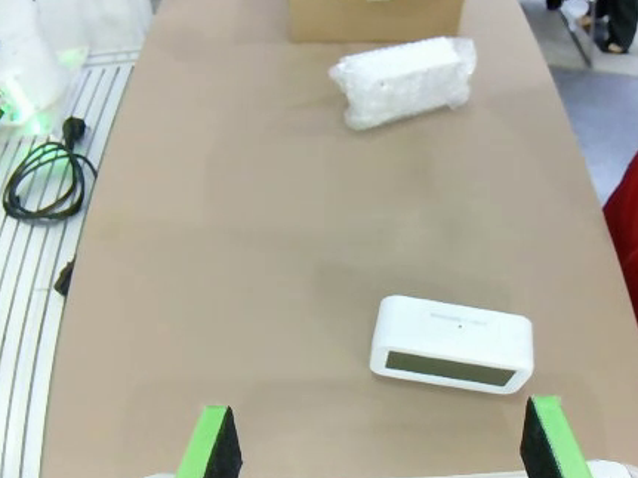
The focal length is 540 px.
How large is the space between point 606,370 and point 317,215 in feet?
1.119

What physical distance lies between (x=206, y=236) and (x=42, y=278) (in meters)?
0.310

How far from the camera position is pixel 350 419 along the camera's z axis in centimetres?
45.4

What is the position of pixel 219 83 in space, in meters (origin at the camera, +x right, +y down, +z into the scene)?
(-0.135, -0.208, 0.697)

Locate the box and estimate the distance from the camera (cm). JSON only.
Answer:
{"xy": [372, 0], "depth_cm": 68.3}

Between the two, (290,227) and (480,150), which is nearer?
(290,227)

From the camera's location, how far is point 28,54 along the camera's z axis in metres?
0.785

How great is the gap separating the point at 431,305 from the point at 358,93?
0.889 feet

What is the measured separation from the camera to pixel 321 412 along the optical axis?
0.459m

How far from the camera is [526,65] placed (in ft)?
2.362

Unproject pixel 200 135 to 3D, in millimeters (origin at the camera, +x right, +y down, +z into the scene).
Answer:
(-147, -127, 646)

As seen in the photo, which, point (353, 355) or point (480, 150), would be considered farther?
point (480, 150)

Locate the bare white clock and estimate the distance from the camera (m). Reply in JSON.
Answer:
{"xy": [453, 342], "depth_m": 0.417}

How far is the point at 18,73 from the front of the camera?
0.787 m

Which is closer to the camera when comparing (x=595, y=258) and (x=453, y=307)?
(x=453, y=307)

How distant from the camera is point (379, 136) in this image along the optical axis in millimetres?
638

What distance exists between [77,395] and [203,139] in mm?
331

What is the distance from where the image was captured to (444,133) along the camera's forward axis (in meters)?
0.641

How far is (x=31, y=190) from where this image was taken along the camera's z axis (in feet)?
2.568
